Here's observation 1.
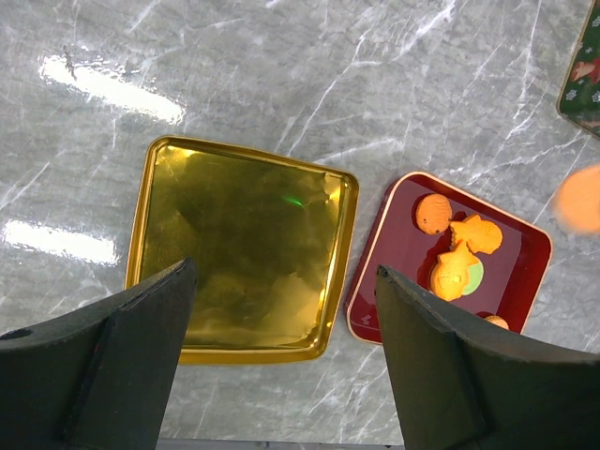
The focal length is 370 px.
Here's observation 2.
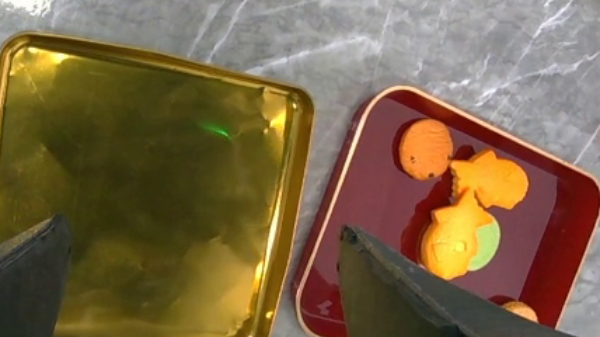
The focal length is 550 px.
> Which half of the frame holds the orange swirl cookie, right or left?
right
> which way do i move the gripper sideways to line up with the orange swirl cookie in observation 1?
right
